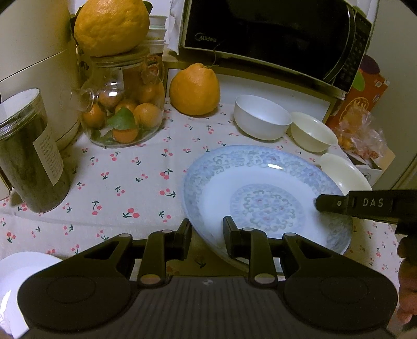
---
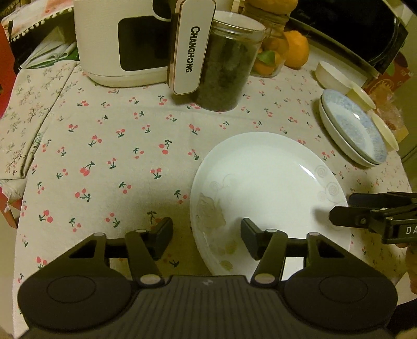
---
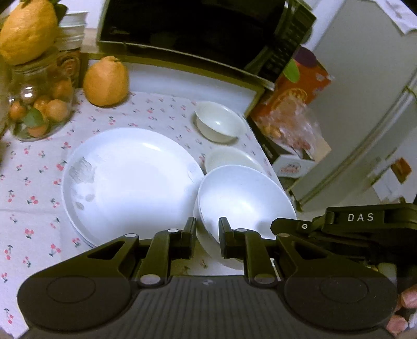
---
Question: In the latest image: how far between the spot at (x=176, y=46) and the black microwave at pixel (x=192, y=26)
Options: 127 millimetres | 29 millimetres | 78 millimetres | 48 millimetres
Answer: 48 millimetres

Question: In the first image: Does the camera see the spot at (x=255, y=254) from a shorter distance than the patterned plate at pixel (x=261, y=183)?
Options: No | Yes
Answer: Yes

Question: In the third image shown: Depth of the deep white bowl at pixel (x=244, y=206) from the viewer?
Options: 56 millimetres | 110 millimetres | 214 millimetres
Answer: 214 millimetres

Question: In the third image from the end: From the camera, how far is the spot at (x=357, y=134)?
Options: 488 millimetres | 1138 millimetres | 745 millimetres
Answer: 488 millimetres

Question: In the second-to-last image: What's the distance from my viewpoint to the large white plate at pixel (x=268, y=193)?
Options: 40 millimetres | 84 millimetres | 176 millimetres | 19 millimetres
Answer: 176 millimetres

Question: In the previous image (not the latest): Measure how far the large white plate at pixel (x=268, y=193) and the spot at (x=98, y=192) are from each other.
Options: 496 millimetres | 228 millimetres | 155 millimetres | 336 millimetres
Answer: 155 millimetres

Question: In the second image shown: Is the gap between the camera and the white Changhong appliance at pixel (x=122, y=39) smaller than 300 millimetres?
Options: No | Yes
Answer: Yes

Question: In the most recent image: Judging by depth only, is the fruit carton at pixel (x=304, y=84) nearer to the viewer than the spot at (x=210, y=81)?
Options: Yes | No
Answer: No

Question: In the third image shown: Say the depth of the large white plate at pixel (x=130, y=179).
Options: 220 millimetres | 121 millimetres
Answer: 220 millimetres

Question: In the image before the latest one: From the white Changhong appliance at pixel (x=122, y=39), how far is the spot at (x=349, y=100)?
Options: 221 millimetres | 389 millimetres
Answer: 389 millimetres

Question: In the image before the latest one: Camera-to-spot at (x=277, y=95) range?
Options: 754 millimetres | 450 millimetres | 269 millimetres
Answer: 269 millimetres

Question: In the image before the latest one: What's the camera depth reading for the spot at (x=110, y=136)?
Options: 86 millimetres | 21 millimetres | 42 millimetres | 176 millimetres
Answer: 176 millimetres

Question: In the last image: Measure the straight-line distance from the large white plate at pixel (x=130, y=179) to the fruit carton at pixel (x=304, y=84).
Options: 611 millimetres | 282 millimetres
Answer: 611 millimetres

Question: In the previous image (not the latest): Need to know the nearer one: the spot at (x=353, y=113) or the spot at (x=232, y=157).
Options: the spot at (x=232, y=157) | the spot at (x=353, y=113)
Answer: the spot at (x=232, y=157)

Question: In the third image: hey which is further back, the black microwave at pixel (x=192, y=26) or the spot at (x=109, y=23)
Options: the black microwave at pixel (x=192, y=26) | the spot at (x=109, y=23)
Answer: the black microwave at pixel (x=192, y=26)

